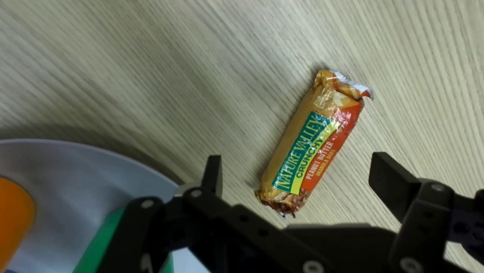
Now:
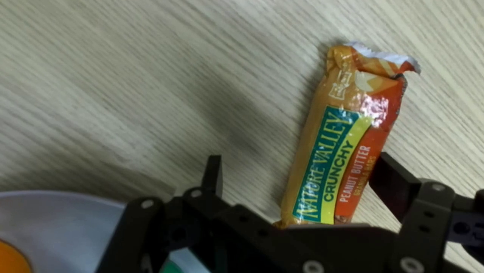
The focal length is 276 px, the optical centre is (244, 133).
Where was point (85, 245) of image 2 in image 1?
[90, 193]
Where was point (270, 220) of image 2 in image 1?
[244, 189]
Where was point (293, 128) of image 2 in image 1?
[276, 122]
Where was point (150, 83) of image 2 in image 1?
[175, 70]
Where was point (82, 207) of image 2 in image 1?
[97, 161]
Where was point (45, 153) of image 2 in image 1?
[72, 111]
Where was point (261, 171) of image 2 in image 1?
[246, 151]
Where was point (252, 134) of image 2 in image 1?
[245, 121]
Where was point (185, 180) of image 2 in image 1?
[185, 150]
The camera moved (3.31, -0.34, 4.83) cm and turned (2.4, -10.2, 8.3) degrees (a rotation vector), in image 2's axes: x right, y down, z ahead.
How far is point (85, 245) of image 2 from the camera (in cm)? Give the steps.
Same point in image 1: (90, 193)
Lens distortion: small
Without the rotation = (90, 193) rotated by (-2.4, 10.2, -8.3) degrees = (158, 217)
Parallax in x = 158 - 85 = 73 px
Pixels from centre = 158 - 244 = -86 px
Depth = (focal length * move right - pixels from centre * move ahead) / parallax = (276 * 3.31 - (-86) * 4.83) / 73 = (913.56 - (-415.38)) / 73 = 1328.94 / 73 = 18.2 cm
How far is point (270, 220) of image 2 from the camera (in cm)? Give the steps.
Same point in image 1: (244, 189)
Lens distortion: small
Without the rotation = (244, 189) rotated by (-2.4, 10.2, -8.3) degrees = (303, 198)
Parallax in x = 303 - 270 = 33 px
Pixels from centre = 303 - 244 = 59 px
Depth = (focal length * move right - pixels from centre * move ahead) / parallax = (276 * 3.31 - 59 * 4.83) / 33 = (913.56 - 284.97) / 33 = 628.59 / 33 = 19.0 cm
